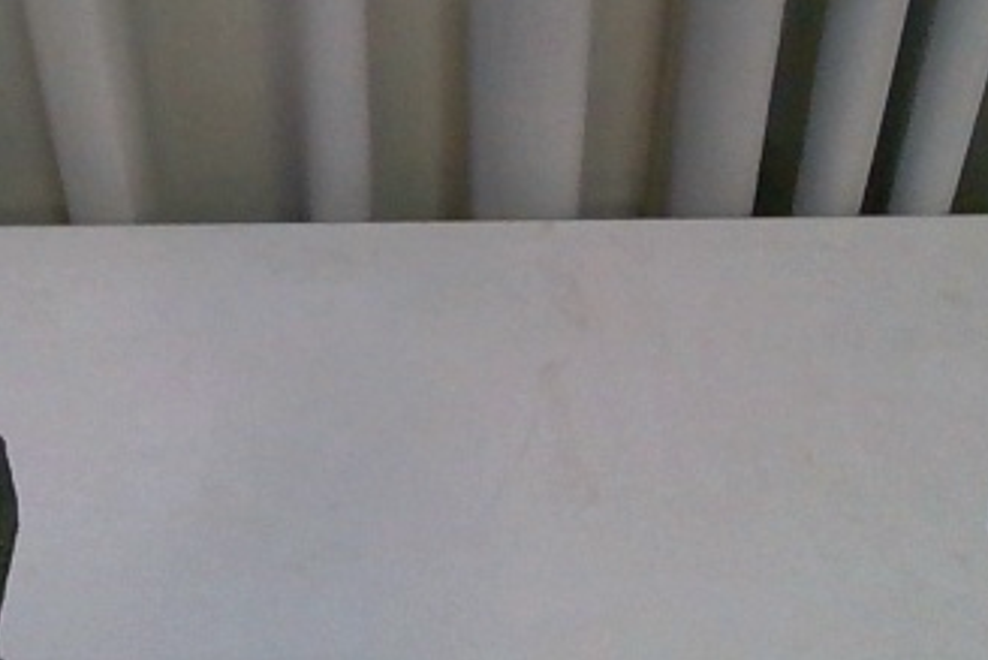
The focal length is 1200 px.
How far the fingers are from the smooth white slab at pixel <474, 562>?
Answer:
0.325 m
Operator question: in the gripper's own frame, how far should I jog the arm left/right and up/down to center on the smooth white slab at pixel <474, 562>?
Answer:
right 0.022 m; down 0.242 m
